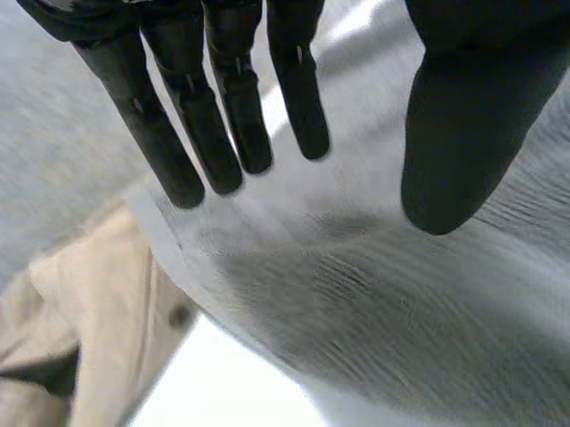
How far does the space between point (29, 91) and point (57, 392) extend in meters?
0.454

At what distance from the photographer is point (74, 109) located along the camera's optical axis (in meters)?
0.531

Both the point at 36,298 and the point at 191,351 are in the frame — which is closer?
the point at 191,351

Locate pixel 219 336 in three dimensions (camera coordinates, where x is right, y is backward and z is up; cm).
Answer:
(-4.3, -22.5, -7.8)

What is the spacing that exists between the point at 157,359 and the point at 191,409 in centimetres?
4.9

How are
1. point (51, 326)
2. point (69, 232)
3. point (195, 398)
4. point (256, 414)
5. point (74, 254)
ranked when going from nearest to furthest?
point (256, 414)
point (195, 398)
point (74, 254)
point (51, 326)
point (69, 232)

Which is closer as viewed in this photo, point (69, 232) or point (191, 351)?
point (191, 351)

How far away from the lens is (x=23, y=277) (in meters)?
0.452

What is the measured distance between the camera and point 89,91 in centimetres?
53.5

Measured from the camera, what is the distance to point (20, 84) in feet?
1.627

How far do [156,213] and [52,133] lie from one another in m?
0.398

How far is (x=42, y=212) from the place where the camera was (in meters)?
0.541

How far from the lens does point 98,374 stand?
0.681 feet

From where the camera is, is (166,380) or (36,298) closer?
(166,380)

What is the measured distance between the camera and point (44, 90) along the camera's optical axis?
509 millimetres

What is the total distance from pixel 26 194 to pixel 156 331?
445 mm

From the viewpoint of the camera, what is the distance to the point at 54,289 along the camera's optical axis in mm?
235

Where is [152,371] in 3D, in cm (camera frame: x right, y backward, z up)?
(-8.7, -22.8, -10.2)

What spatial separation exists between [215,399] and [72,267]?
0.429 feet

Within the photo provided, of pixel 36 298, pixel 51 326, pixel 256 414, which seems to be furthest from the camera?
pixel 36 298

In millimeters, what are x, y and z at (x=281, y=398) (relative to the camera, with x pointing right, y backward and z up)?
(-2, -167, -88)

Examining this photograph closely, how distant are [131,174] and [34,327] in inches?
10.38

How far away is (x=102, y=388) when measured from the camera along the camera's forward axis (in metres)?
0.208
